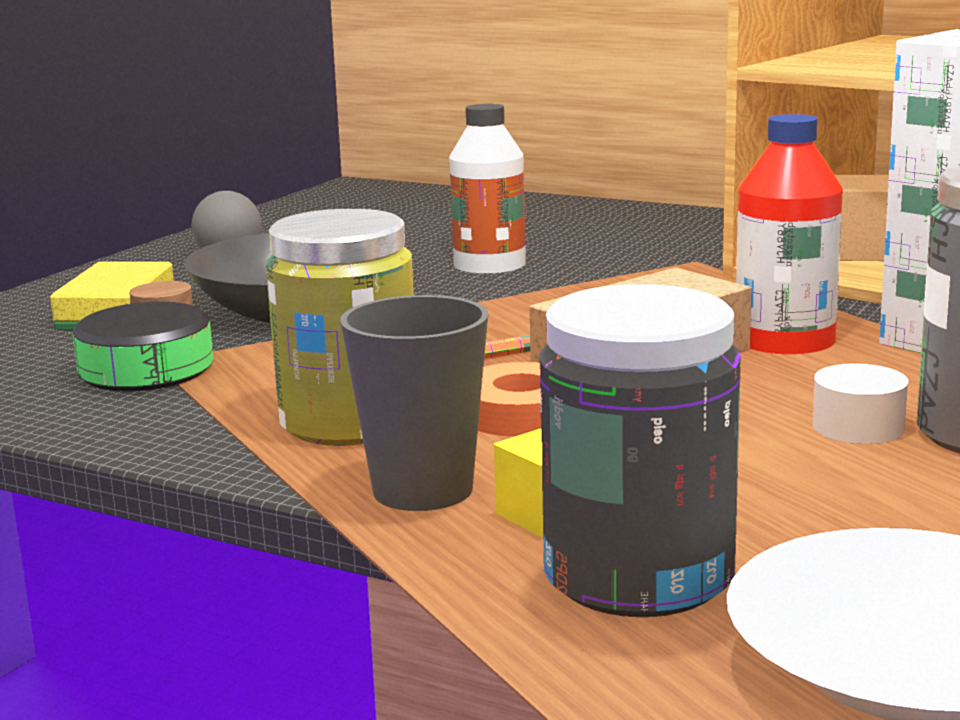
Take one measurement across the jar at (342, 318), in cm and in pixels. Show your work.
True size: about 13.2 cm
Edges: (336, 209), (349, 445)
Size in pixels = sqrt((349 - 336)^2 + (445 - 209)^2) = 236 px
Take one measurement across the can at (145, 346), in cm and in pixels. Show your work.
True size: about 8.2 cm
Edges: (75, 354), (210, 339)
Size in pixels = sqrt((210 - 75)^2 + (354 - 339)^2) = 136 px
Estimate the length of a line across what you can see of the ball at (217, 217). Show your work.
True size: about 5.3 cm
Edges: (192, 224), (256, 208)
Size in pixels = sqrt((256 - 192)^2 + (224 - 208)^2) = 66 px
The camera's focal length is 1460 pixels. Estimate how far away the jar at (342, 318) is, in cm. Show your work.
Depth = focal length * true size / size in pixels = 1460 * 13.2 / 236 = 81.7 cm
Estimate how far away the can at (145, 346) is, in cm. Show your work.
Depth = focal length * true size / size in pixels = 1460 * 8.2 / 136 = 88.0 cm
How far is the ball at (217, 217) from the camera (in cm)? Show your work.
Depth = focal length * true size / size in pixels = 1460 * 5.3 / 66 = 117.2 cm
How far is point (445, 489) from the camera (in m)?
0.713
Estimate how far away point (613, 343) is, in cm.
56.8
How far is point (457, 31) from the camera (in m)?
1.419
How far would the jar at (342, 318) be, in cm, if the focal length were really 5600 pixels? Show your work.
Depth = focal length * true size / size in pixels = 5600 * 13.2 / 236 = 313.2 cm
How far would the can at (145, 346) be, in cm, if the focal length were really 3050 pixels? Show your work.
Depth = focal length * true size / size in pixels = 3050 * 8.2 / 136 = 183.9 cm
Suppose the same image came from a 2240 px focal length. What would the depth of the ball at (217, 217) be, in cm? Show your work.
Depth = focal length * true size / size in pixels = 2240 * 5.3 / 66 = 179.9 cm
